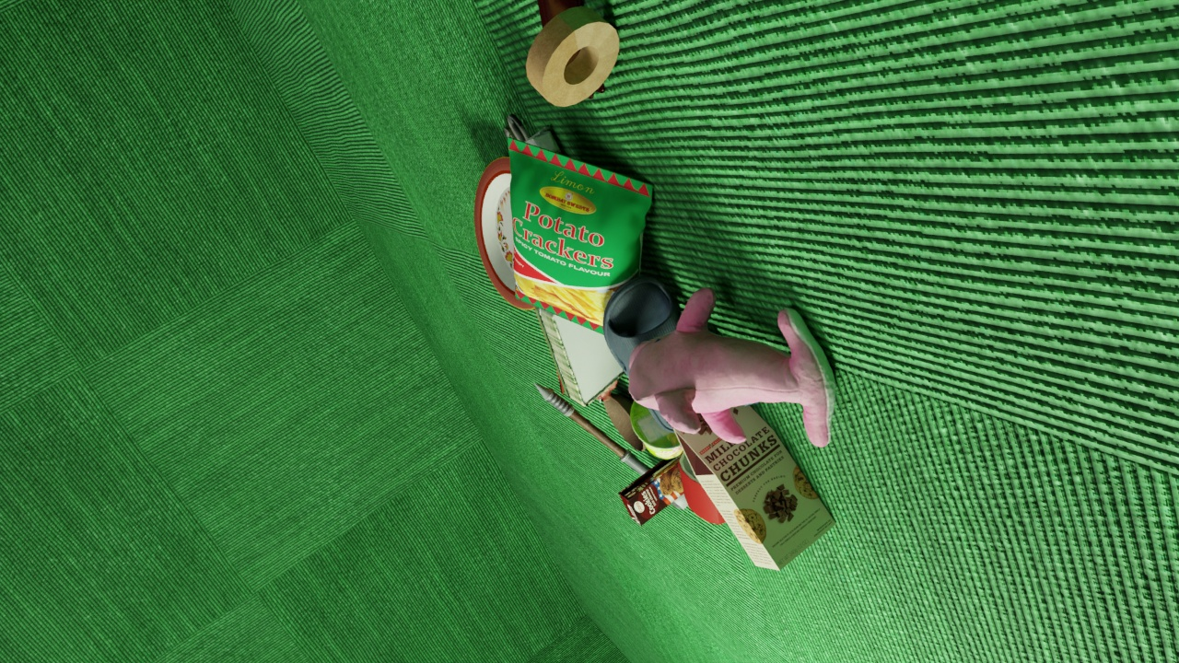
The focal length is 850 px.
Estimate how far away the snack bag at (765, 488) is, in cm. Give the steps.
Opposite edges: (686, 434), (779, 569)
Physical size ≈ 20.4 cm
Apparent size = √((779 - 686)² + (569 - 434)²) = 164 px
Depth = focal length · physical size / apparent size = 850 · 20.4 / 164 = 105.7 cm
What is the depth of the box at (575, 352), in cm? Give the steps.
Opposite edges: (539, 309), (592, 400)
Physical size ≈ 15.9 cm
Apparent size = √((592 - 539)² + (400 - 309)²) = 105 px
Depth = focal length · physical size / apparent size = 850 · 15.9 / 105 = 128.7 cm
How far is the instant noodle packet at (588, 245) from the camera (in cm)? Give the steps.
Opposite edges: (592, 164), (592, 327)
Physical size ≈ 20.5 cm
Apparent size = 327 - 164 = 163 px
Depth = focal length · physical size / apparent size = 850 · 20.5 / 163 = 106.9 cm
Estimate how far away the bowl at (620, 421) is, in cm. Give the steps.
Opposite edges: (615, 393), (635, 449)
Physical size ≈ 10.3 cm
Apparent size = √((635 - 615)² + (449 - 393)²) = 59 px
Depth = focal length · physical size / apparent size = 850 · 10.3 / 59 = 148.4 cm
